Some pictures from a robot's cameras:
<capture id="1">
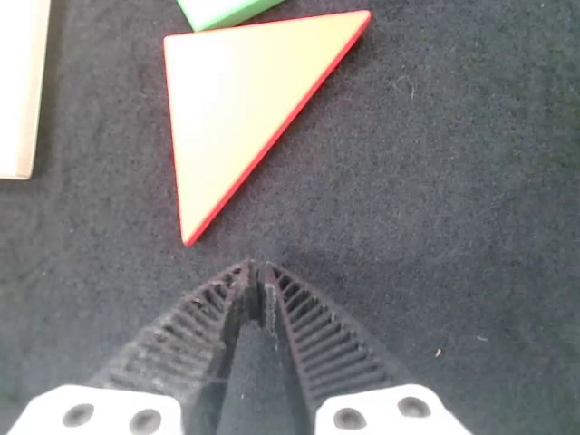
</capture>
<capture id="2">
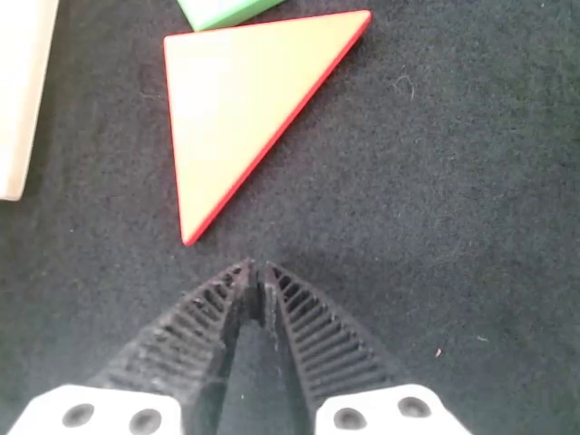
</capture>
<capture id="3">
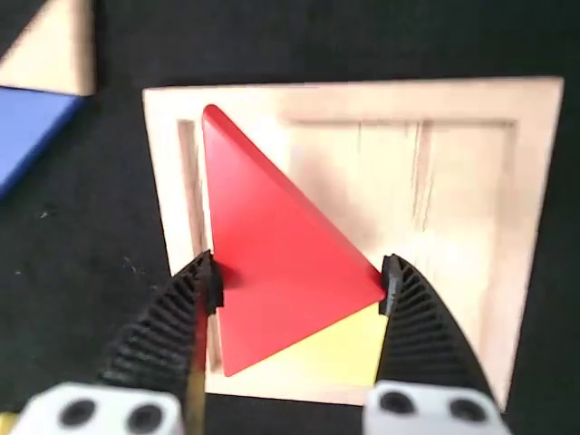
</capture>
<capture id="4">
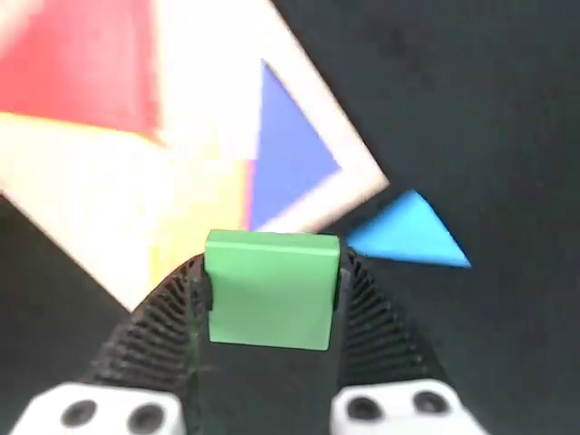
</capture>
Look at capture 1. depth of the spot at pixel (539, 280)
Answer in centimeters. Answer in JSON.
{"result_cm": 13.6}

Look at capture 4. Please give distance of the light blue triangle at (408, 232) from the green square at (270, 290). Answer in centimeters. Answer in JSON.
{"result_cm": 7.3}

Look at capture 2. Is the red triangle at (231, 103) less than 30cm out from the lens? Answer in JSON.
{"result": true}

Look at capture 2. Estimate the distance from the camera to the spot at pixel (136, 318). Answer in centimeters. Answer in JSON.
{"result_cm": 13.9}

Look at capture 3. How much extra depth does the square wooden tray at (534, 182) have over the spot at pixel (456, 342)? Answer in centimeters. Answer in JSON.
{"result_cm": 3.8}

